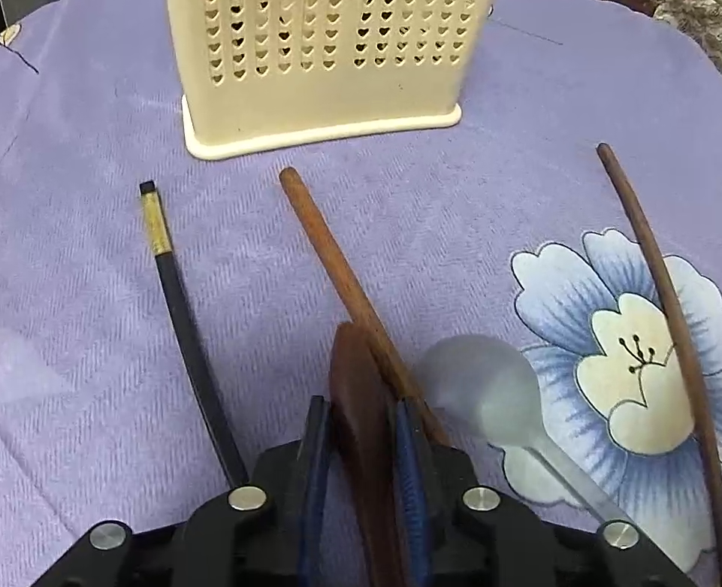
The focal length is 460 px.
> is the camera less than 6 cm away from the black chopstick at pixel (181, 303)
no
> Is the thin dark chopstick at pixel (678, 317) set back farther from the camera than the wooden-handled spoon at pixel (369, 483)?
yes
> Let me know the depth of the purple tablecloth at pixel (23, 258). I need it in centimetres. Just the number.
14.6
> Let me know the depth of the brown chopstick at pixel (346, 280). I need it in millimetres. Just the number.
153
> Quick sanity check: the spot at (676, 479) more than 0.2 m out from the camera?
no
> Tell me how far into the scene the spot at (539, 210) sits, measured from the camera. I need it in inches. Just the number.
7.3
